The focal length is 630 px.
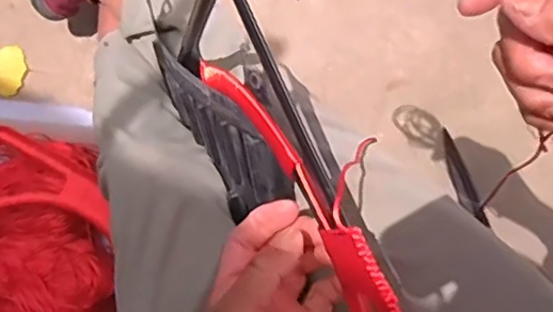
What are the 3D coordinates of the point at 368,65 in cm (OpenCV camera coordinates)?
(12.1, -12.2, 86.5)

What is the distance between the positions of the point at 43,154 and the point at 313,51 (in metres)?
0.39

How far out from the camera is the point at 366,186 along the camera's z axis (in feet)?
1.52

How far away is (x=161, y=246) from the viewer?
1.472ft

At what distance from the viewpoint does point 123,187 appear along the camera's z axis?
47.4cm

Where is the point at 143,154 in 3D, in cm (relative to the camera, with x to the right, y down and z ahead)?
(-10.7, -0.1, 48.9)

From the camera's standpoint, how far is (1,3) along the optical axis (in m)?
0.86

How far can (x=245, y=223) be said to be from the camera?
0.39m

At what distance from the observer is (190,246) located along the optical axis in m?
0.46

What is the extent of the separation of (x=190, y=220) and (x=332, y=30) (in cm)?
48.6

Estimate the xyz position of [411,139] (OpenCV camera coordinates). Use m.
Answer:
(0.172, -0.022, 0.837)

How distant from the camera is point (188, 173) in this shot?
0.50 m

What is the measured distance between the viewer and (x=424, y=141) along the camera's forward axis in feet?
2.74

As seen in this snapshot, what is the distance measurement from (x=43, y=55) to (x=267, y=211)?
57.7 centimetres

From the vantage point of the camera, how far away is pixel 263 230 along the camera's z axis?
38.4 centimetres

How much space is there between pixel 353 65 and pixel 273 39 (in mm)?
115
